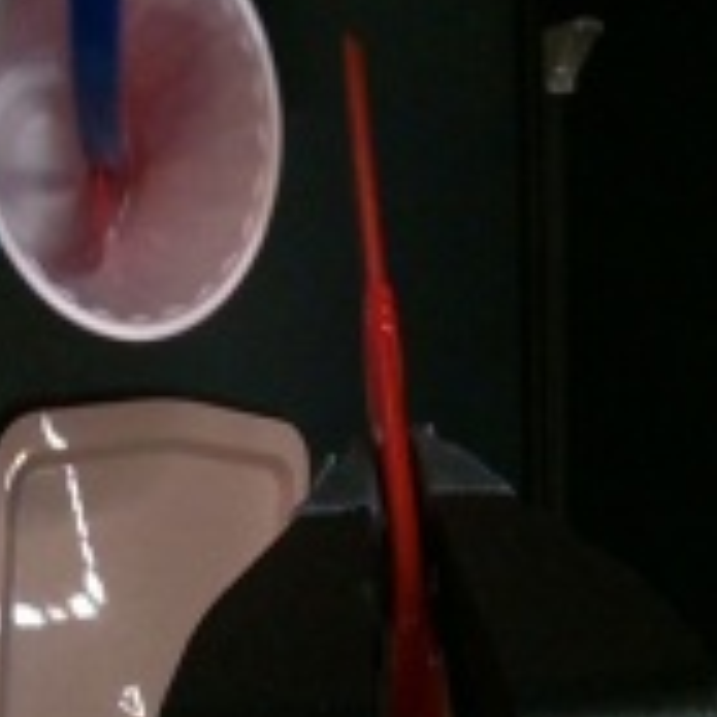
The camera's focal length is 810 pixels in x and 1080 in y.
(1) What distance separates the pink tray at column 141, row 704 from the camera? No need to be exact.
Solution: The camera is 0.38 m from the pink tray at column 141, row 704.
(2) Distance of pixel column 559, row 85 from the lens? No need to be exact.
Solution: Around 0.51 m.
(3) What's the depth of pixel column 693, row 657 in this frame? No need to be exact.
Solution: Approximately 0.08 m.
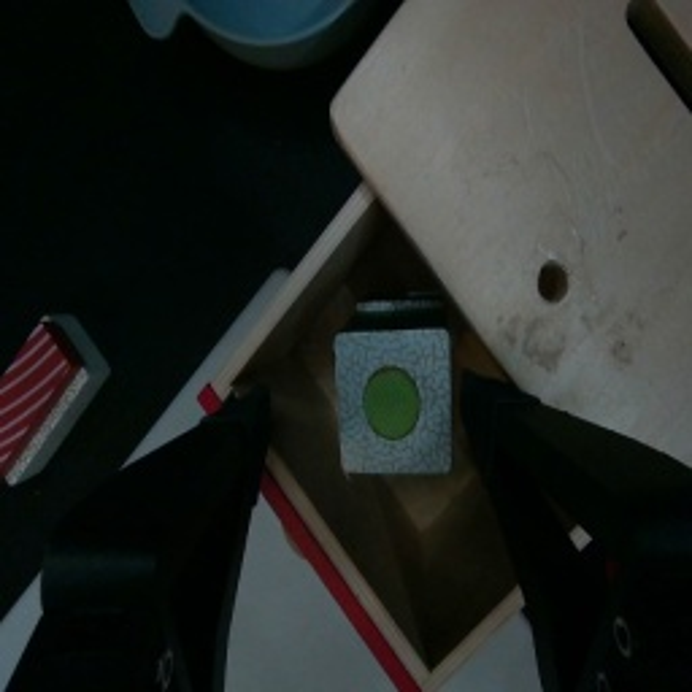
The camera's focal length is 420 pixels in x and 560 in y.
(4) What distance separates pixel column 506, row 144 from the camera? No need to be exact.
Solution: The camera is 0.12 m from pixel column 506, row 144.
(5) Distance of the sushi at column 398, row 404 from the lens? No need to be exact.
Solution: Around 0.14 m.
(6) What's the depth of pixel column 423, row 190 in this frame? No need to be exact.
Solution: Approximately 0.12 m.
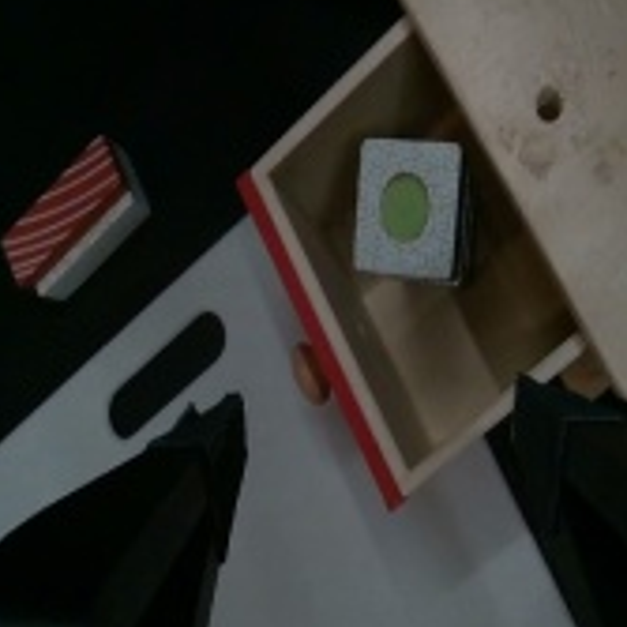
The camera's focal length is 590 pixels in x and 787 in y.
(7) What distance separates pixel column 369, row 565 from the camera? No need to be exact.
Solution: The camera is 0.30 m from pixel column 369, row 565.
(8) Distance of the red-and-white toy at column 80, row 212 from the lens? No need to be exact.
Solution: Around 0.33 m.
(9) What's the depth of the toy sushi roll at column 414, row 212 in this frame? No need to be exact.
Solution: Approximately 0.21 m.
